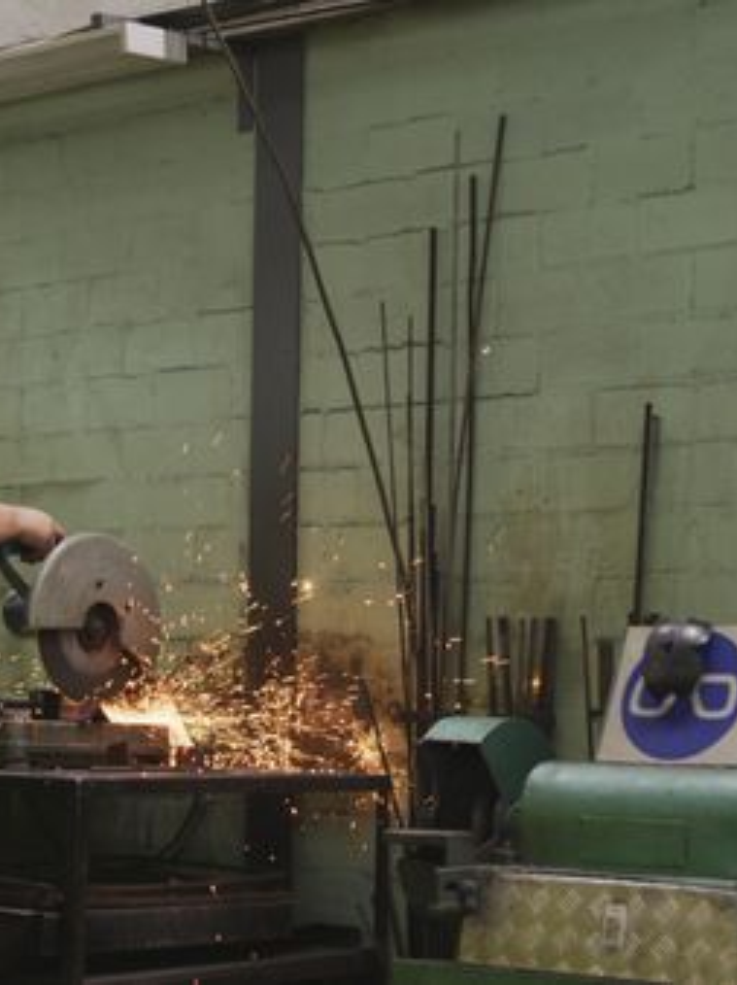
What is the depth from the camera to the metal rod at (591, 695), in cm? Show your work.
Edge pixels: (589, 618), (593, 759)
True size across the view ≈ 26.5 cm
Size in pixels = √((593 - 589)² + (759 - 618)²) = 141 px
Focal length ≈ 2260 px
Distance from the camera = focal length · true size / size in pixels = 2260 · 26.5 / 141 = 424.8 cm
